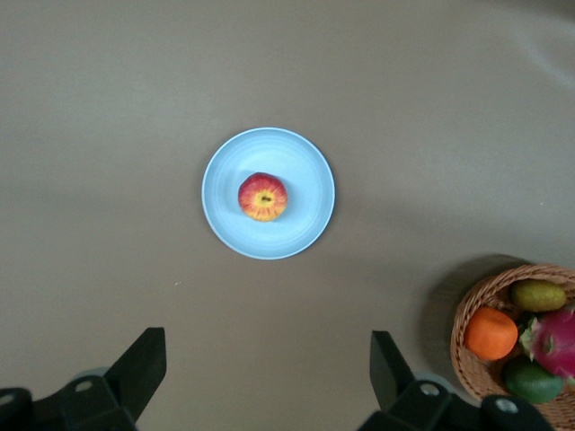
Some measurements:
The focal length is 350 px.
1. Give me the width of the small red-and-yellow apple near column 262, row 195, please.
Roughly 2.6 inches
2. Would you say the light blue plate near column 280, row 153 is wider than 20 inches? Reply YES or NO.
NO
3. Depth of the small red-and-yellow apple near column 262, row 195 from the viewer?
Roughly 18.9 inches
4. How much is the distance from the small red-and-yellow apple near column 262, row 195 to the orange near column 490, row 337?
Roughly 15.3 inches
